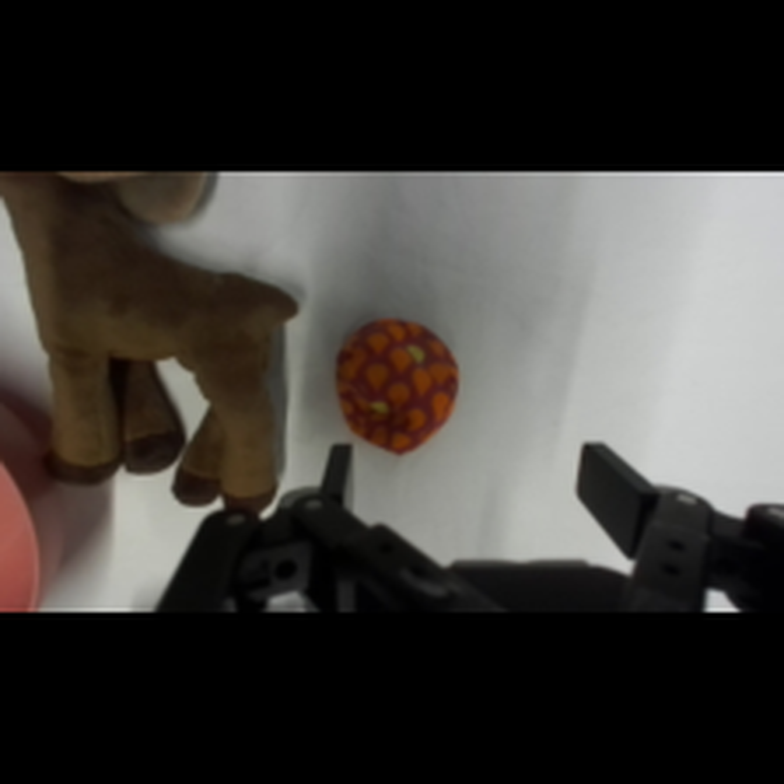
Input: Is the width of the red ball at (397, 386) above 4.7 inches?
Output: no
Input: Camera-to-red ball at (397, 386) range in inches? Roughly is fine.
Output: 8 inches
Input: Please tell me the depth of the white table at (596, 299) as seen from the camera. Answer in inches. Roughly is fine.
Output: 10 inches
